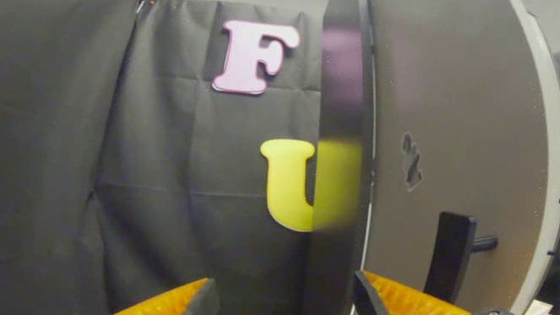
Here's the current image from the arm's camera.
(1) dist the surface at (129, 230) to the surface at (328, 285)? In centimeters, please. Roughly is fine. Say it as you would aloud.
Solution: Fifty-nine centimetres
(2) dist the surface at (133, 257) to the surface at (293, 291)? In centimeters, please. Roughly is fine. Say it as you would aloud.
Solution: Fifty-one centimetres
(3) dist the surface at (260, 78) to the surface at (153, 133)? In centimeters, please. Roughly is fine. Say it as you would aloud.
Solution: Forty-one centimetres
(4) Could you estimate how far the surface at (129, 230) is from the camera? In centimeters, please. Roughly is fine. Say it as you would aloud.
Solution: Sixty-eight centimetres
(5) Work out how far the surface at (153, 133) is from the camera's viewpoint. In centimeters, please. Roughly is fine. Say it as you would aloud.
Solution: Seventy-six centimetres
(6) What is the distance between the camera and the surface at (293, 291)? In centimeters, please. Roughly is fine. Say it as you would aloud.
Solution: Seventy-six centimetres
(7) Relative to the camera, is the surface at (328, 285) farther off than the surface at (133, 257)? True or false?
Solution: False
(8) What depth would a depth sensor at the camera report for the surface at (239, 192)? In centimeters, please. Roughly is fine. Say it as you would aloud.
Solution: Seventy-nine centimetres
